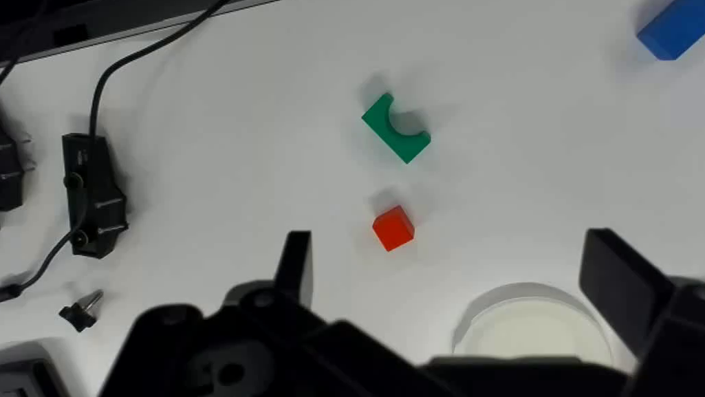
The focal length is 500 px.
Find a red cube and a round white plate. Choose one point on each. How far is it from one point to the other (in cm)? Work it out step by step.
Red cube: at (395, 228), depth ≈ 47.4 cm
Round white plate: at (534, 332), depth ≈ 49.9 cm
Gap in the image plane ≈ 17.5 cm
Depth gap = 49.9 − 47.4 = 2.5 cm
Total distance = √(gap in the image plane² + depth gap²) = √(17.5² + 2.5²) = 17.7 cm
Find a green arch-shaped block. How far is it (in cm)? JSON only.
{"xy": [395, 135], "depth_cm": 45.6}
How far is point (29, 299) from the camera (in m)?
0.611
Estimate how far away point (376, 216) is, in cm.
50.0
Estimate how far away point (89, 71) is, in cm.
51.2
